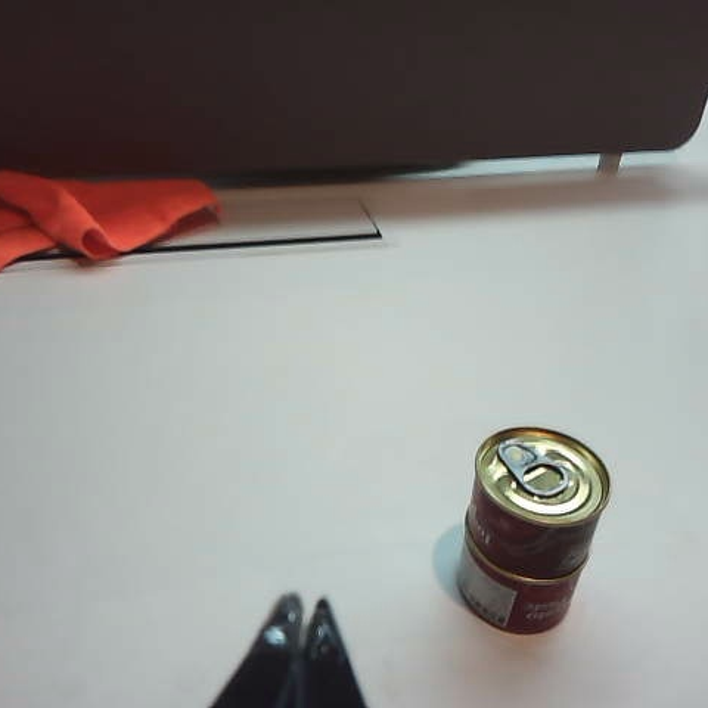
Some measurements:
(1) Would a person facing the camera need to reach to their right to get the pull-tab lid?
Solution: no
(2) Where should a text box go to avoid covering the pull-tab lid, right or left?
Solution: left
